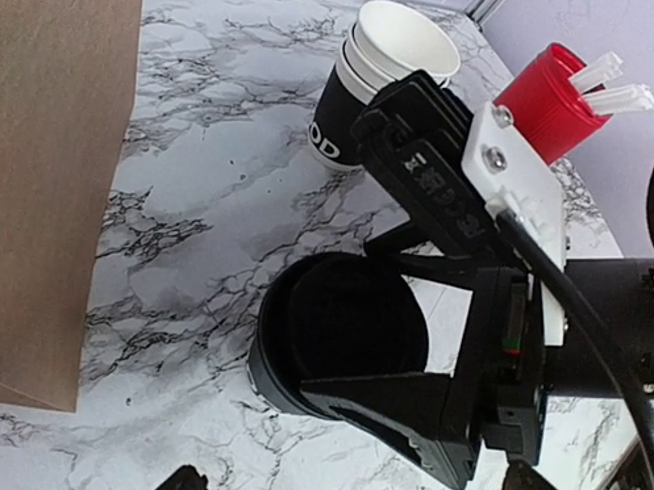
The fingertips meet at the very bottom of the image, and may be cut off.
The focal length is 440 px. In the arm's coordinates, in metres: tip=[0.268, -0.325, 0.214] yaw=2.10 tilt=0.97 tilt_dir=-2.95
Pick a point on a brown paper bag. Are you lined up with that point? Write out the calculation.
Brown paper bag: at (29, 19)
Spot straight below the gripper: (217, 469)
Error right in the picture ≈ -0.116 m
Error up in the picture ≈ 0.126 m
Picture right, in the arm's axes = (cos(yaw), sin(yaw)) = (cos(2.10), sin(2.10)) = (-0.505, 0.863)
Picture up, in the arm's axes = (-sin(yaw), cos(yaw)) = (-0.863, -0.505)
Move = error right * picture right + error up * picture up = -0.116 * (-0.505, 0.863) + 0.126 * (-0.863, -0.505) = (-0.050, -0.164) m
Goal = tip + move = (0.268, -0.325) + (-0.050, -0.164) = (0.218, -0.489) m
Distance to move = sqrt((-0.050)^2 + (-0.164)^2) = 0.171 m
Lined up (within 0.02 m)? 0.171 >= 0.02, so no
